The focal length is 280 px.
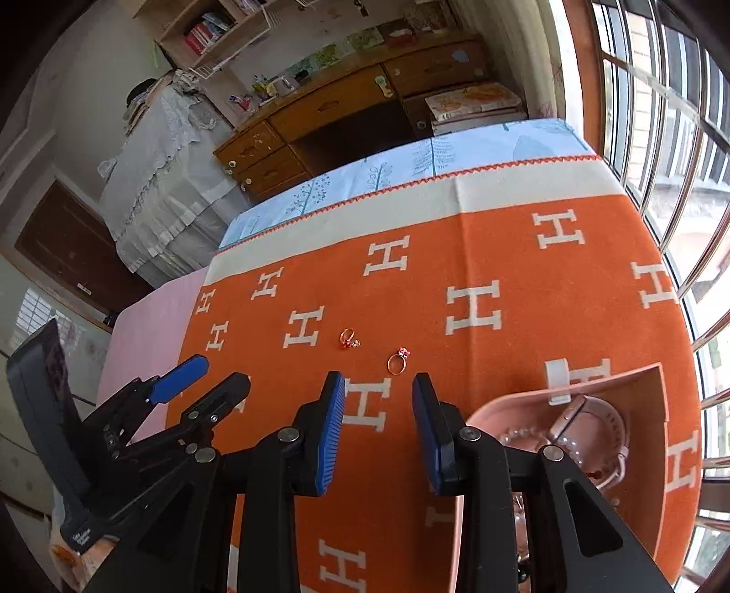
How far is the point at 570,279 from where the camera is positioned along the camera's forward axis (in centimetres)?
18.8

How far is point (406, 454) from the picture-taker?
0.190 meters

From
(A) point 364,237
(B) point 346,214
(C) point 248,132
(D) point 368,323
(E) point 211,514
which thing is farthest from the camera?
(C) point 248,132

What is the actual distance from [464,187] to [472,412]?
9.31 inches

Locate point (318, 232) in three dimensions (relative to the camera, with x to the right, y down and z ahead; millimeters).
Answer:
(-79, -109, 356)

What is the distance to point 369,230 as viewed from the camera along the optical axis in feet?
1.031

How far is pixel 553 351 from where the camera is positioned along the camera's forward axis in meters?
0.175

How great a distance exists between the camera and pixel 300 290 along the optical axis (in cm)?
32.0

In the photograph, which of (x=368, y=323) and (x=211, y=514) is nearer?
(x=211, y=514)

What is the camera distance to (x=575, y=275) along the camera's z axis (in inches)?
7.39

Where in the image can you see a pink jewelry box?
[648,388]

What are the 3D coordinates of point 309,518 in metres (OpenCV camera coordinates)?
(-0.060, 0.181, 0.193)

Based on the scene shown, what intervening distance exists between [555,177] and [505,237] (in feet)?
0.361

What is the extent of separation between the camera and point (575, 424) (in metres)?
0.143

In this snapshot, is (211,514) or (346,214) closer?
(211,514)

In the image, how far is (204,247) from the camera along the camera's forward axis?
1.413 metres

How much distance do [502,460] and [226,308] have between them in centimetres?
41.9

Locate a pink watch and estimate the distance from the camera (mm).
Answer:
(598, 429), 133 mm

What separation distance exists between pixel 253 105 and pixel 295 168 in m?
0.533
